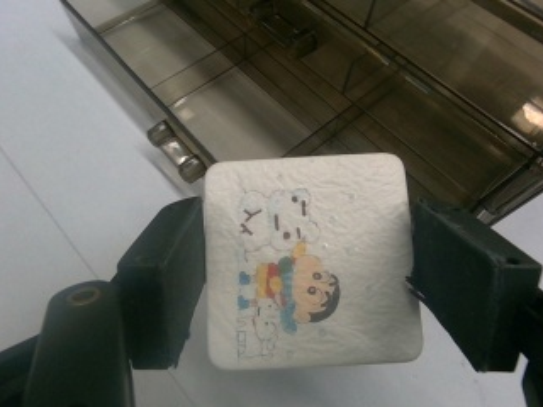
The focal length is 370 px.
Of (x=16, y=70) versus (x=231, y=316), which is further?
(x=16, y=70)

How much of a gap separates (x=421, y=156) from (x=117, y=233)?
137mm

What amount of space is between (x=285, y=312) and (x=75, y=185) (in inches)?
5.45

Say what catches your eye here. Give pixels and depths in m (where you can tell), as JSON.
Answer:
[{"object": "white square tissue pack", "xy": [307, 258], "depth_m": 0.086}, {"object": "smoky transparent drawer box", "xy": [392, 94]}]

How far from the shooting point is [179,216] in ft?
0.274

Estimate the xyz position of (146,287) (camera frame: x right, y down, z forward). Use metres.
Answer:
(-0.022, 0.015, 0.066)

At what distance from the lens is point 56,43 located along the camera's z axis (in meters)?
0.217

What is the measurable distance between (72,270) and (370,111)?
0.479ft

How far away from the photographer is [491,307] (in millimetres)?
66

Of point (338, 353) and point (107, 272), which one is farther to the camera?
point (107, 272)

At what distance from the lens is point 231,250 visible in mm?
87

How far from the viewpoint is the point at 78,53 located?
0.703ft

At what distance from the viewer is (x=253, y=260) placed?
0.281 ft

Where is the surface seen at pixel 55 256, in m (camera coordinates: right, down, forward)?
(-0.094, 0.023, 0.161)

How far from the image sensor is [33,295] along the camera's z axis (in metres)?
0.154

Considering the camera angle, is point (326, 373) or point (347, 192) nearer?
point (347, 192)

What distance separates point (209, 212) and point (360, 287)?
40 millimetres

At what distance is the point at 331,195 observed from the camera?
8.8 centimetres
